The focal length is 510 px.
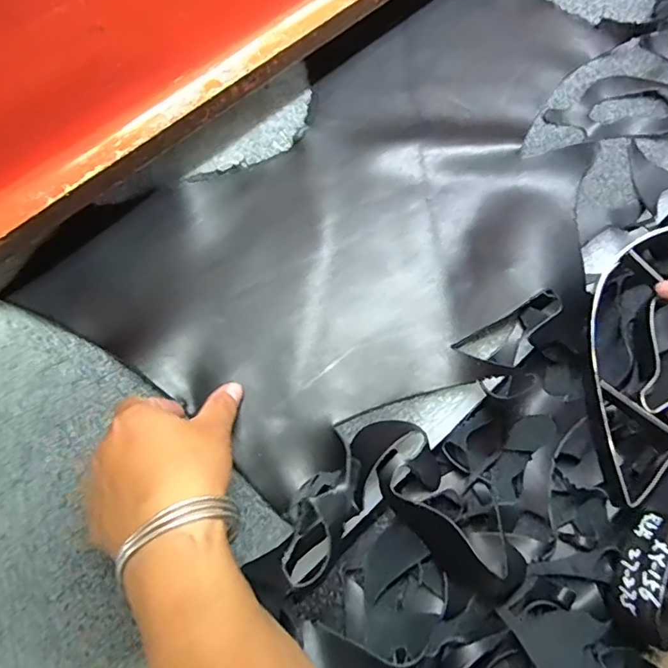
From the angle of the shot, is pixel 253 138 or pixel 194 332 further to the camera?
pixel 253 138

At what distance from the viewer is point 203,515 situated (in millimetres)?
274

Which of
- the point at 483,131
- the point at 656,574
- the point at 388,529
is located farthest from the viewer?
the point at 483,131

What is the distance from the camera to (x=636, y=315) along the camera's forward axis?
15.35 inches

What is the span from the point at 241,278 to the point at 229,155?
0.12 metres

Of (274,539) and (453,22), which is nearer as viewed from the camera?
(274,539)

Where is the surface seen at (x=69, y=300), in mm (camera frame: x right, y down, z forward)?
(-209, -29, 409)

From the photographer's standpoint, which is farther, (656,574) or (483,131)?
(483,131)

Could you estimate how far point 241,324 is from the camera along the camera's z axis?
1.302 ft

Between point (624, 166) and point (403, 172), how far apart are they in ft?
0.66

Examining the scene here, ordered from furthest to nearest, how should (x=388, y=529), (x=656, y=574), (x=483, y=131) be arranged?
1. (x=483, y=131)
2. (x=388, y=529)
3. (x=656, y=574)

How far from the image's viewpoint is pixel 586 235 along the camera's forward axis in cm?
41.5

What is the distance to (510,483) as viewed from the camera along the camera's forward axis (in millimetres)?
378

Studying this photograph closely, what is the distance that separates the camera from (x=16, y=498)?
367mm

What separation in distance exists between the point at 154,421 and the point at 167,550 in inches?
2.95

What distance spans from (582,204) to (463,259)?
4.79 inches

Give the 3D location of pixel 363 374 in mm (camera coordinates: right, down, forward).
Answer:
(23, 29, 387)

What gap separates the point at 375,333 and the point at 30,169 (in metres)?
0.27

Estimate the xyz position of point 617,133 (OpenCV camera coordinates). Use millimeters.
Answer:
(262, -185, 443)

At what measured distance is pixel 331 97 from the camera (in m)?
0.46

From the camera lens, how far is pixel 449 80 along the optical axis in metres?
0.46

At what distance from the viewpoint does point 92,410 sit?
15.13 inches

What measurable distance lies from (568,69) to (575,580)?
0.44m
